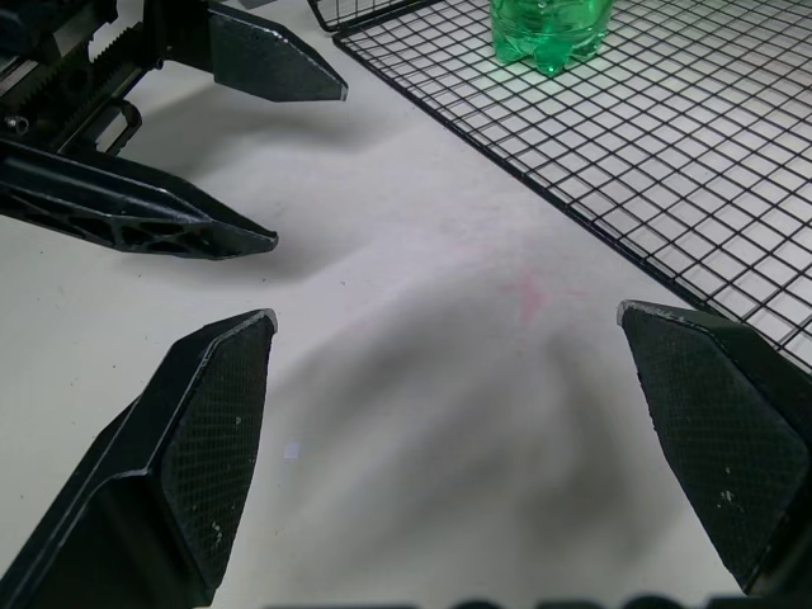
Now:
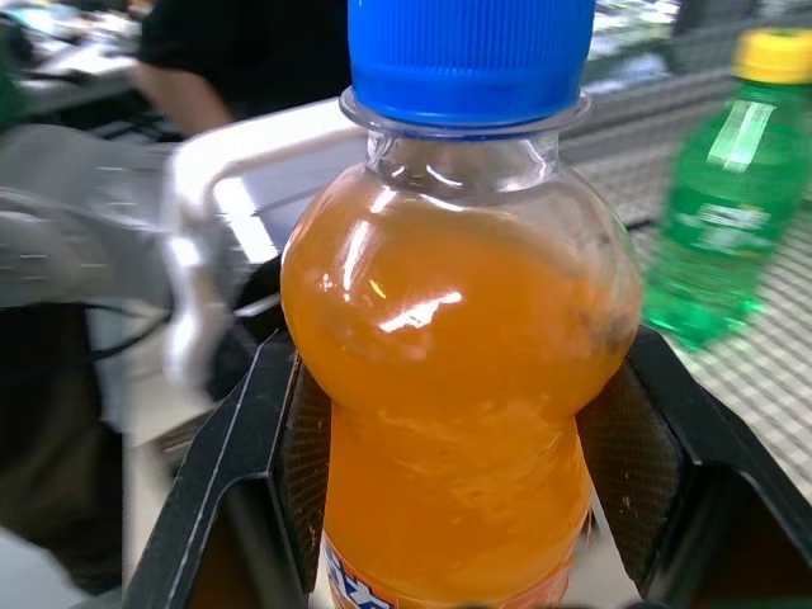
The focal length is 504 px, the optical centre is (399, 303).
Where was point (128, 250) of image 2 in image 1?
out of view
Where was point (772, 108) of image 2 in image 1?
out of view
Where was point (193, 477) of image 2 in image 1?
on the gripper
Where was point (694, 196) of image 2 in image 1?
out of view
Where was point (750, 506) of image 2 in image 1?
on the gripper
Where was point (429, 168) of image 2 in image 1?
out of view
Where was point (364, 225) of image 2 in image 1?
out of view
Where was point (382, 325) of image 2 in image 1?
out of view
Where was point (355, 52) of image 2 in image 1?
out of view
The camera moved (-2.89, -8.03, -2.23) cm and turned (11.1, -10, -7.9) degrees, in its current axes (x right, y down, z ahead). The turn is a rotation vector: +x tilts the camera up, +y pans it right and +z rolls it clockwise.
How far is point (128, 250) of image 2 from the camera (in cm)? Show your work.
Match in image 1: out of view, so can't triangulate
Depth ≈ 17.0 cm
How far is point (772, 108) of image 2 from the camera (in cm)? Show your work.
Match in image 1: out of view, so can't triangulate
Depth ≈ 21.4 cm
